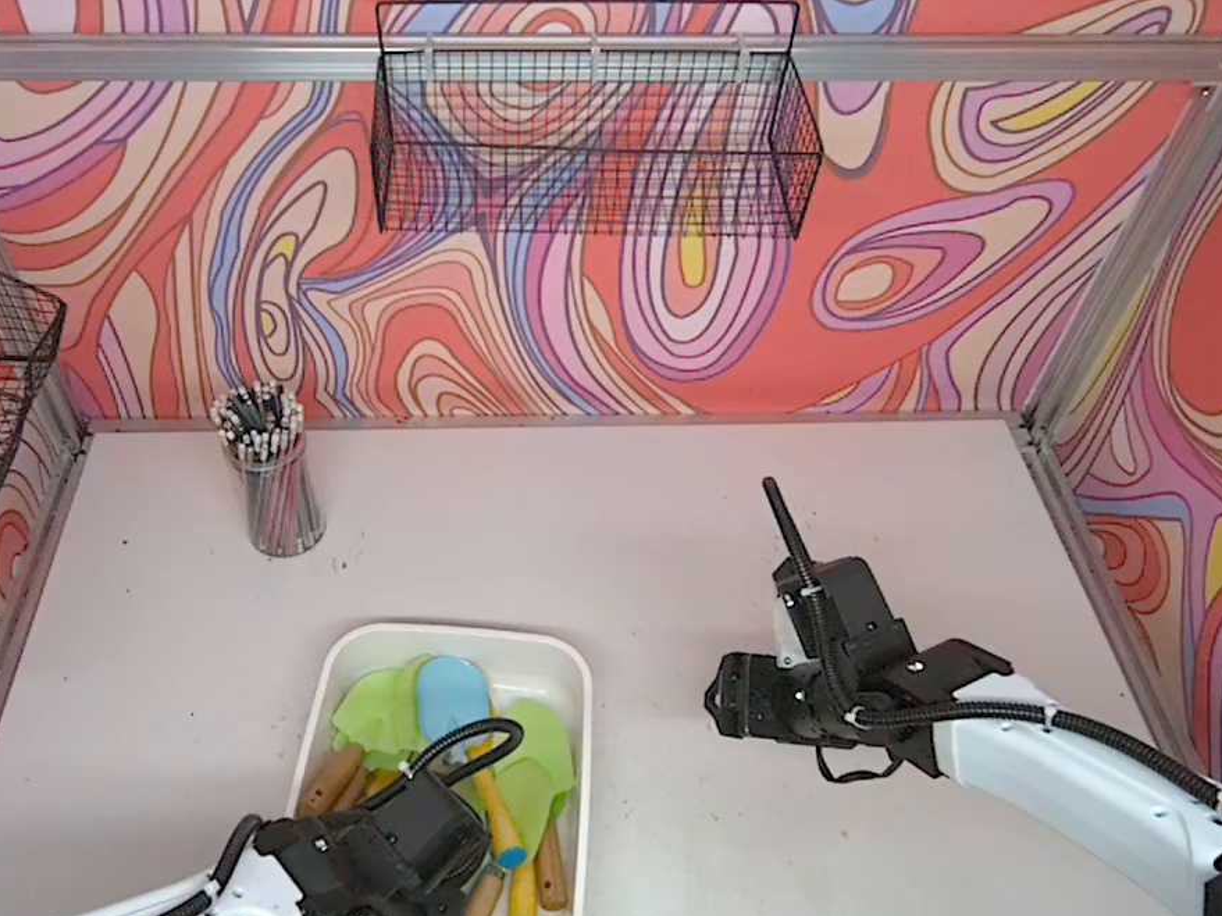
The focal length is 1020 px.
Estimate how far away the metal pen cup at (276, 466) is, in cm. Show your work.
True span ≈ 19.5 cm
Opposite edges: (247, 381), (306, 552)
Span in pixels = sqrt((306 - 247)^2 + (552 - 381)^2) = 181 px
Distance from the camera = focal length * true span / span in pixels = 1020 * 19.5 / 181 = 109.9 cm
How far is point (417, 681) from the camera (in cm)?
95.6
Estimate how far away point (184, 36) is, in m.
0.91
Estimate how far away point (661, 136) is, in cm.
99.7
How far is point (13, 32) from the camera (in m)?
0.90
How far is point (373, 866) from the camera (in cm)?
65.6
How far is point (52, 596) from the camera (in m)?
1.08
